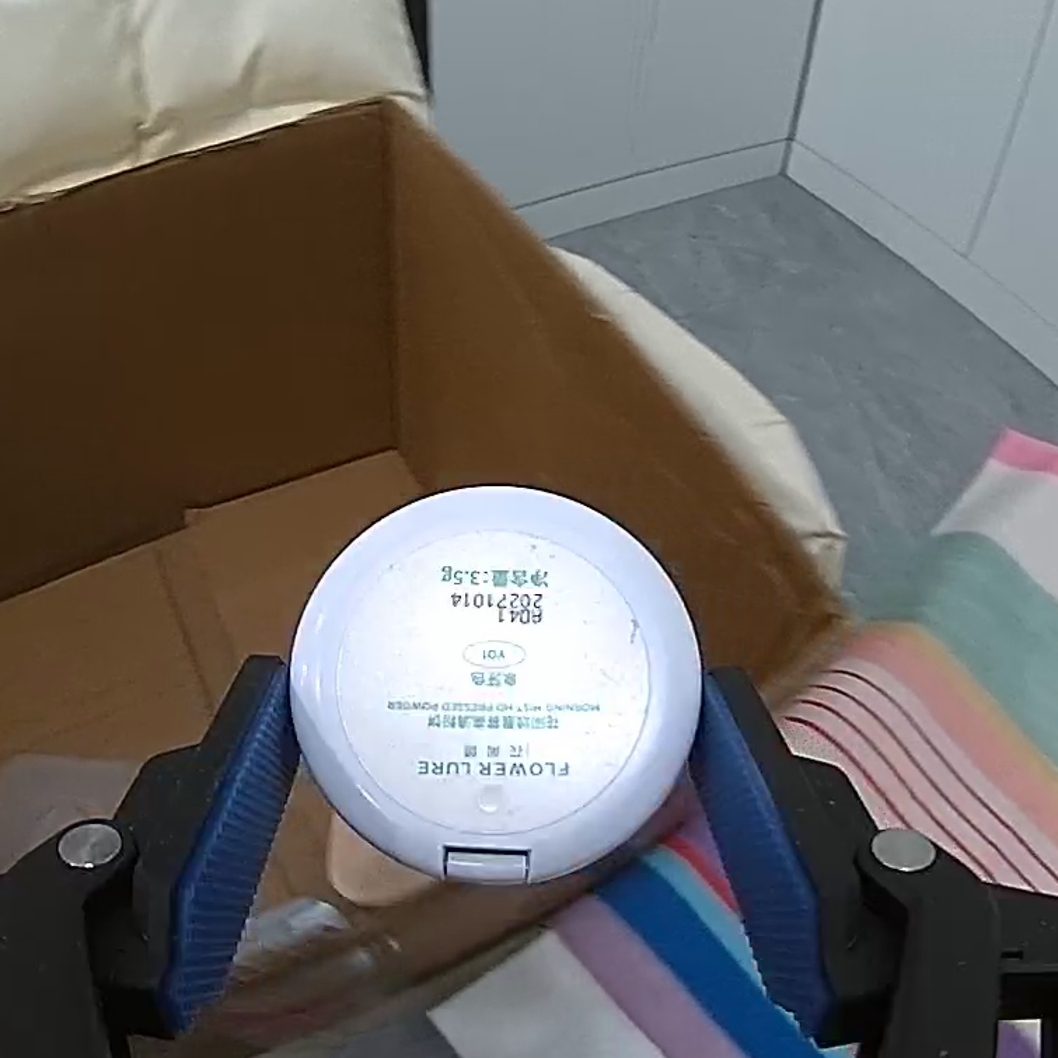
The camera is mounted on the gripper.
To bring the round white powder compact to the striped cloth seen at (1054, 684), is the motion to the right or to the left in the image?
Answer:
right
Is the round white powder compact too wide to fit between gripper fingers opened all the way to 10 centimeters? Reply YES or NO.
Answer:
NO
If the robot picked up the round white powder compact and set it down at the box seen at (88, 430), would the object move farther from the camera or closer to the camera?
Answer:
farther
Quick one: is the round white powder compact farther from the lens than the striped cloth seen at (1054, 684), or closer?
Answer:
closer
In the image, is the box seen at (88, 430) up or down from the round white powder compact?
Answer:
up
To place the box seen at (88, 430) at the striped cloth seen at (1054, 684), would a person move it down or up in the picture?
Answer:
down
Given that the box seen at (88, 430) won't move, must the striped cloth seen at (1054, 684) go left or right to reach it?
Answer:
left
